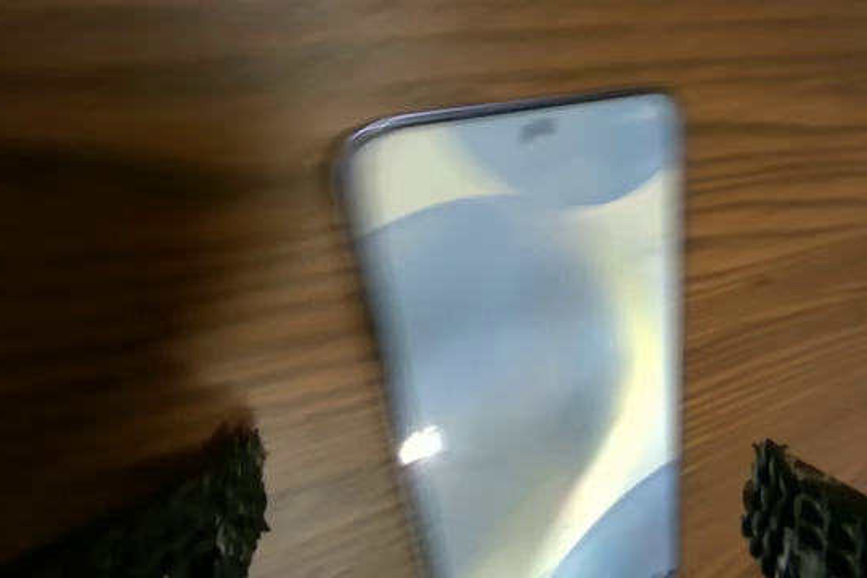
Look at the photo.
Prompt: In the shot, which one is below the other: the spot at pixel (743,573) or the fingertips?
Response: the spot at pixel (743,573)

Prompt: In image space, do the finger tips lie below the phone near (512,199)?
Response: yes

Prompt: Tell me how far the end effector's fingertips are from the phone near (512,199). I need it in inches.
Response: 2.0 in

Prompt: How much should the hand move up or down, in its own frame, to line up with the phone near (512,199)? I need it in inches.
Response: 1.7 in up

